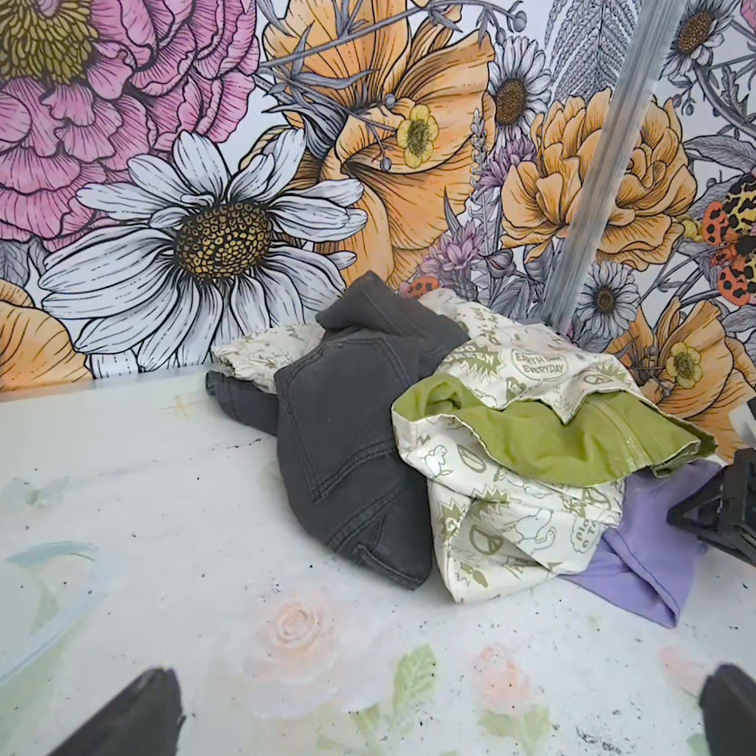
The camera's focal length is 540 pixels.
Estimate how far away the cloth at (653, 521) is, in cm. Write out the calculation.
Real span ~ 13.7 cm
Edge pixels: (618, 607), (673, 474)
Span in the image = sqrt((673 - 618)**2 + (607 - 474)**2) = 144 px
Distance = focal length * real span / span in the image = 540 * 13.7 / 144 = 51.4 cm
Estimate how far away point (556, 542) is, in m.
0.450
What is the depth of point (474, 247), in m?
0.796
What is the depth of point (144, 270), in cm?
55.3
